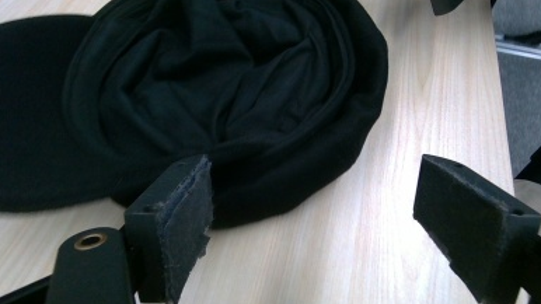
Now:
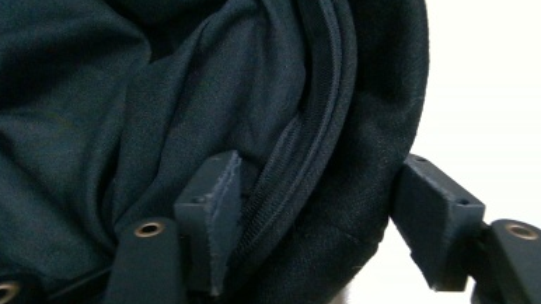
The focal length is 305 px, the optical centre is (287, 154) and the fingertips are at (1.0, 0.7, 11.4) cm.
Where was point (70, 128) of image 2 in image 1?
[204, 94]
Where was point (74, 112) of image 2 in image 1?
[207, 87]
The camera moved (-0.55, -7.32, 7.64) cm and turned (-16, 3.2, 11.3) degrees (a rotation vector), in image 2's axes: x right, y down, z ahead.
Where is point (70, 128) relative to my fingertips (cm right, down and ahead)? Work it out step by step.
Match in image 1: (204, 94)
Lens distortion: small
With the camera's turn undone = (204, 94) rotated by (16, -3.2, -11.3) degrees = (156, 18)
Parallax in y = 18 - 128 = -110 px
Pixels from centre = 18 - 154 = -136 px
Depth = (focal length · move down - pixels from centre · move ahead) / parallax = (305 · (-7.32) - (-136) · 7.64) / (-110) = (-2232.6 - (-1039.04)) / (-110) = -1193.56 / (-110) = 10.9 cm
Right of the camera = (x - centre x) · depth / focal length = (70 - 287) · 10.9 / 305 = -7.8 cm
Down from the camera = (y - centre y) · depth / focal length = (128 - 154) · 10.9 / 305 = -0.9 cm
From the fingertips = (right, down, depth) - fingertips = (-7.8, -0.9, 10.9) - (1.0, 0.7, 11.4) = (-8.8, -1.6, -0.5) cm
Would closing now pinch that exact spot? no
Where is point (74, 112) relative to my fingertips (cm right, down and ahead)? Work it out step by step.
Match in image 1: (207, 87)
Lens distortion: small
With the camera's turn undone = (207, 87) rotated by (16, -3.2, -11.3) degrees = (157, 9)
Parallax in y = 9 - 112 = -103 px
Pixels from centre = 9 - 154 = -145 px
Depth = (focal length · move down - pixels from centre · move ahead) / parallax = (305 · (-7.32) - (-145) · 7.64) / (-103) = (-2232.6 - (-1107.8)) / (-103) = -1124.8 / (-103) = 10.9 cm
Right of the camera = (x - centre x) · depth / focal length = (74 - 287) · 10.9 / 305 = -7.6 cm
Down from the camera = (y - centre y) · depth / focal length = (112 - 154) · 10.9 / 305 = -1.5 cm
From the fingertips = (right, down, depth) - fingertips = (-7.6, -1.5, 10.9) - (1.0, 0.7, 11.4) = (-8.6, -2.2, -0.5) cm
Would closing now pinch that exact spot? no
